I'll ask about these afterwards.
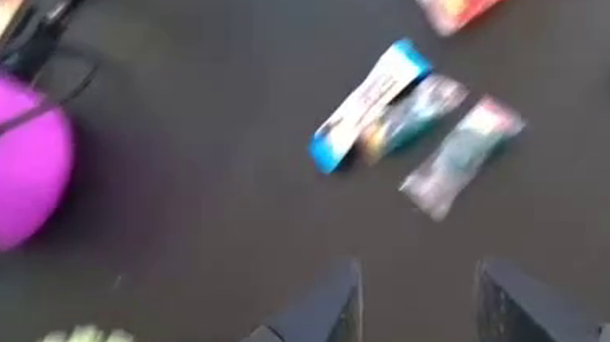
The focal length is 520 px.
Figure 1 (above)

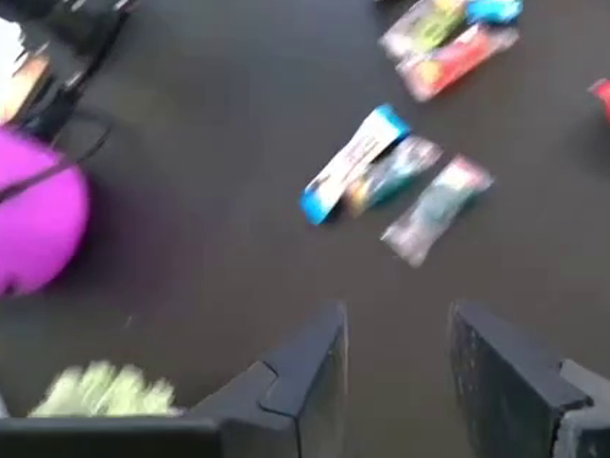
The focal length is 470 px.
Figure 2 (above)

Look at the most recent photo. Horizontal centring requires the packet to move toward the left.
